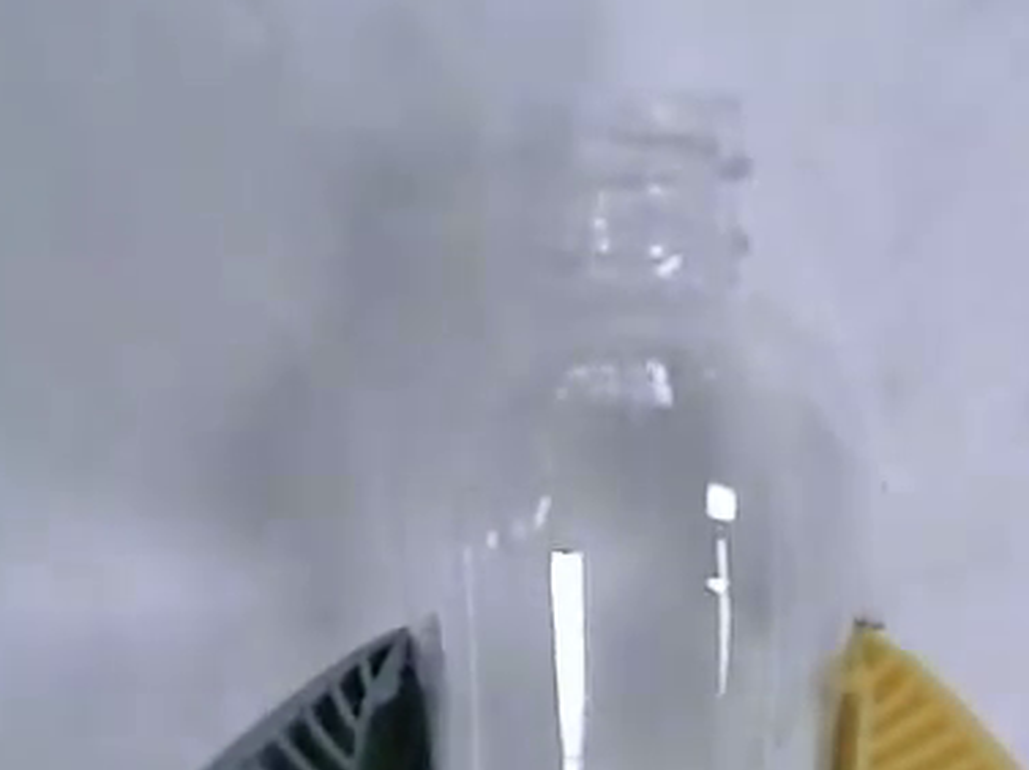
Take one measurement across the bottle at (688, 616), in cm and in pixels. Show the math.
Real size ≈ 4.4 cm
Edge pixels: (440, 610), (847, 620)
Size in pixels = √((847 − 440)² + (620 − 610)²) = 407 px
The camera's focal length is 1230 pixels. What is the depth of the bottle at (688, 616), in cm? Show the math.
Depth = focal length × real size ÷ size in pixels = 1230 × 4.4 ÷ 407 = 13.3 cm
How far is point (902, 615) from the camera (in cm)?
13.7
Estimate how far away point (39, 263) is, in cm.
12.6
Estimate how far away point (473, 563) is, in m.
0.13
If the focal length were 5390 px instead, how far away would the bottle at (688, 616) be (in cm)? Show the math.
Depth = focal length × real size ÷ size in pixels = 5390 × 4.4 ÷ 407 = 58.3 cm
